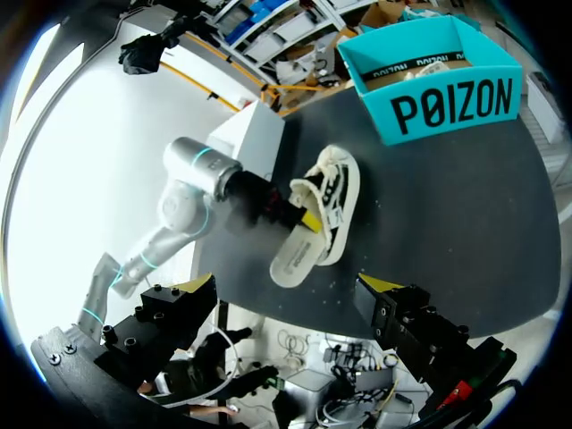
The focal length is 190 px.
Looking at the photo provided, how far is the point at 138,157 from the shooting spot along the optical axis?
122.9 cm

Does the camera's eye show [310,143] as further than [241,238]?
No

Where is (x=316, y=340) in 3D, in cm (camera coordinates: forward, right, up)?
(93.2, 18.0, -76.3)

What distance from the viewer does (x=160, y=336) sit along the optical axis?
0.163 ft

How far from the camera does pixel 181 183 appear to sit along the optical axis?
360 mm

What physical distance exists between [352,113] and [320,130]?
111 millimetres

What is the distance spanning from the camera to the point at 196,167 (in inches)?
13.43

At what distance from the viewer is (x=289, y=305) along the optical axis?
40.5cm

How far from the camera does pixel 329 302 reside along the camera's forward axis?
34.6 cm

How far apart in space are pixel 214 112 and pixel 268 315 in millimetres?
2217

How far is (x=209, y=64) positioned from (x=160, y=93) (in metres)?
0.65

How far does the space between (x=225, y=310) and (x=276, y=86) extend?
8.339ft

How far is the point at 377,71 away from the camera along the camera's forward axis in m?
0.40

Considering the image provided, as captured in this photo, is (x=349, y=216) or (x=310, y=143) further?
(x=310, y=143)

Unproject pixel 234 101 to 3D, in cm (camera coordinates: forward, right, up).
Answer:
(212.7, -68.7, 146.2)

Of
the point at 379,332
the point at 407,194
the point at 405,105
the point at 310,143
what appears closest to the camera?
the point at 379,332

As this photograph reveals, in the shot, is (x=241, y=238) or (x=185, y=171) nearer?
(x=185, y=171)

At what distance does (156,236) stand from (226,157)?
0.24 m

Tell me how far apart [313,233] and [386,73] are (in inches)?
20.31

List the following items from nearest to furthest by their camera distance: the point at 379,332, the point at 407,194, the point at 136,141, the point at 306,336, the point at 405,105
the point at 379,332 < the point at 405,105 < the point at 407,194 < the point at 306,336 < the point at 136,141

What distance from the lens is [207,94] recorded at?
183.0cm

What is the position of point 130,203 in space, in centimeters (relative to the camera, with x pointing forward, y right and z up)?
(116.3, -128.9, 7.3)

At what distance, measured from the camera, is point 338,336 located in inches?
33.07
